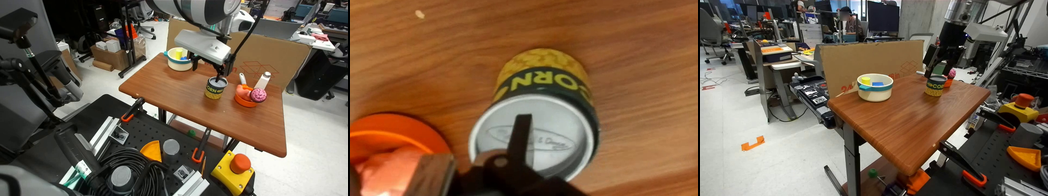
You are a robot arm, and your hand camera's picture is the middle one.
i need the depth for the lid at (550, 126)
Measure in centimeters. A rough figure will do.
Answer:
Approximately 19 cm.
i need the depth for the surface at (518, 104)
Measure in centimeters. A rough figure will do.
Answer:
Approximately 18 cm.
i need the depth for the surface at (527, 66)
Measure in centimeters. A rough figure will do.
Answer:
Approximately 20 cm.
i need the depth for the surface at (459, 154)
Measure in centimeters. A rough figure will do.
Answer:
Approximately 27 cm.
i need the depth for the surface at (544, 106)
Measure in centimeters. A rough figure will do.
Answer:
Approximately 18 cm.
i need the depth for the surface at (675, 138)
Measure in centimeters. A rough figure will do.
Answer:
Approximately 25 cm.
